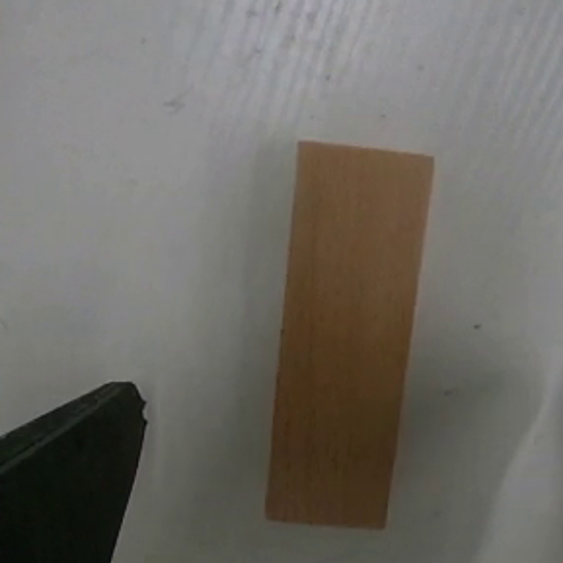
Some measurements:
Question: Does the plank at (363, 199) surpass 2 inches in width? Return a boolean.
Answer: False

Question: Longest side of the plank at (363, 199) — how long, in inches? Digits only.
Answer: 2.9

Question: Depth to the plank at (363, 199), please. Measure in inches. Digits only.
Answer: 5.4

